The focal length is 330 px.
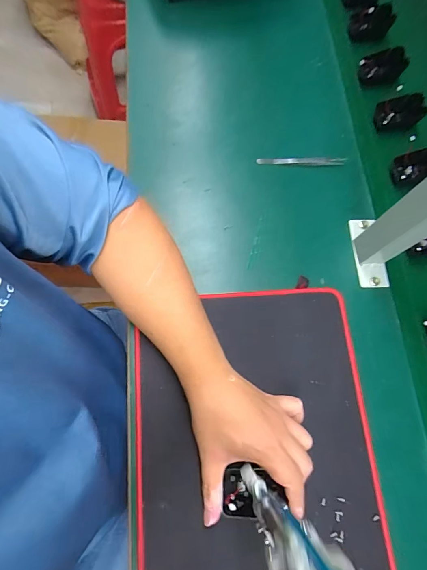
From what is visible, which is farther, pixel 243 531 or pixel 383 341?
pixel 383 341

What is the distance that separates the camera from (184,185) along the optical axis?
45.8 centimetres

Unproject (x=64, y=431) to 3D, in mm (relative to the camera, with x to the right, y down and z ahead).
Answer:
(-131, 128, 285)

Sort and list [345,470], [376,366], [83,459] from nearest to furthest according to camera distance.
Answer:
[83,459] < [345,470] < [376,366]

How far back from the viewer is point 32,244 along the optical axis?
0.933 feet

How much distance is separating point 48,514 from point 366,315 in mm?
391

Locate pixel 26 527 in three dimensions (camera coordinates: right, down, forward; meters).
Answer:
(-0.136, 0.177, 0.237)

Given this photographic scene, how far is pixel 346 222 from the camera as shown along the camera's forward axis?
45.8 cm

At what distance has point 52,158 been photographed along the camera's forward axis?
0.931 feet

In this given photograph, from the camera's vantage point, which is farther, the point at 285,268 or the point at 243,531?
the point at 285,268

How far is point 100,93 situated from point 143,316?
1154 mm

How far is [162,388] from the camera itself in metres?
0.378

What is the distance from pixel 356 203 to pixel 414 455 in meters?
0.322

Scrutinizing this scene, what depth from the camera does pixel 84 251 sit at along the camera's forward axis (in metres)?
0.336

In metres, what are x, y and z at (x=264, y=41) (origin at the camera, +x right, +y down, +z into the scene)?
(0.087, -0.415, 0.556)

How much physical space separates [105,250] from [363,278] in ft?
1.071

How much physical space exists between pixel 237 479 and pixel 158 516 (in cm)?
9.3

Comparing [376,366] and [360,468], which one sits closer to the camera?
[360,468]

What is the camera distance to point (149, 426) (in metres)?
0.375

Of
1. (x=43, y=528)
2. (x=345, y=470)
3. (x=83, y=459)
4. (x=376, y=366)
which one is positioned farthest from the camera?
(x=376, y=366)

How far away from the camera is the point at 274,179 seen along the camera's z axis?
472 millimetres

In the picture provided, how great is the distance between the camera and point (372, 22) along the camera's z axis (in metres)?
0.546

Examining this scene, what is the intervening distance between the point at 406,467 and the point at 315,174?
0.385 metres
